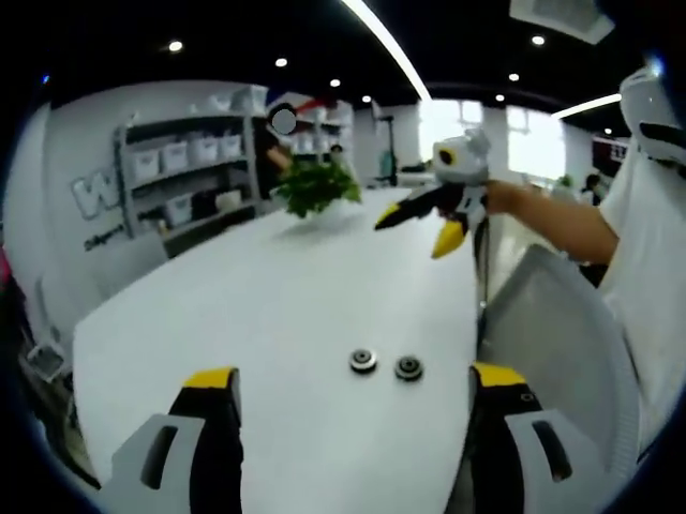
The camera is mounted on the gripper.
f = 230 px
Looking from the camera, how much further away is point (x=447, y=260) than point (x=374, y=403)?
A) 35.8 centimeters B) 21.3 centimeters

A)

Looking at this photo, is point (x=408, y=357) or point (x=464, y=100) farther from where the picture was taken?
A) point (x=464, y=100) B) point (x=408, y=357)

A)

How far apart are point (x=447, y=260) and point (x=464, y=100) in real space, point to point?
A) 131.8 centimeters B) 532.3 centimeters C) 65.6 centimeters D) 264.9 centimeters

B)

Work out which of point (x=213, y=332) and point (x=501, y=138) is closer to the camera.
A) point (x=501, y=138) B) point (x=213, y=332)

B)

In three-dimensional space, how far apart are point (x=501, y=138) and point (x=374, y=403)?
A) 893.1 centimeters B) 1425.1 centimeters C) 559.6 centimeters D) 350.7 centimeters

C)

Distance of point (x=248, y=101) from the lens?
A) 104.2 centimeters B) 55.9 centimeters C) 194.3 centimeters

C)

